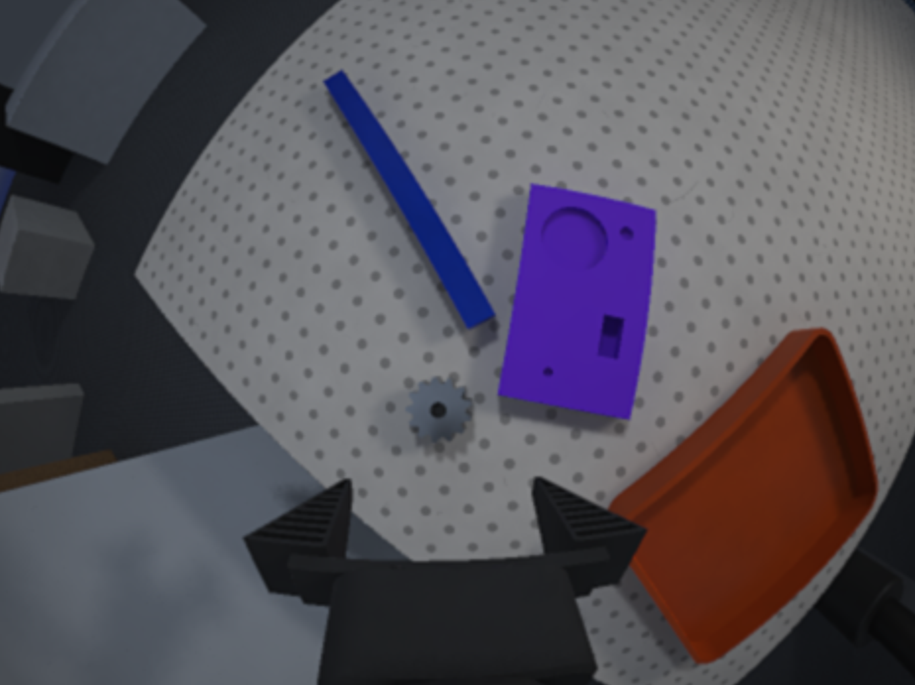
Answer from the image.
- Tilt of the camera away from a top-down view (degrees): 8
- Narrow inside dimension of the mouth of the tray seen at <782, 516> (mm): 163
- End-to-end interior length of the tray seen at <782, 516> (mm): 195
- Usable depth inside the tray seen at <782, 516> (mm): 24
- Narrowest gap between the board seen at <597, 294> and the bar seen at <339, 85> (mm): 9
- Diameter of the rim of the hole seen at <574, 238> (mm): 40
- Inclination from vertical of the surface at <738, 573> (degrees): 90
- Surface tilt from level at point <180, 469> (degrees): 90
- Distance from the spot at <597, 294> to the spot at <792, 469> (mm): 199
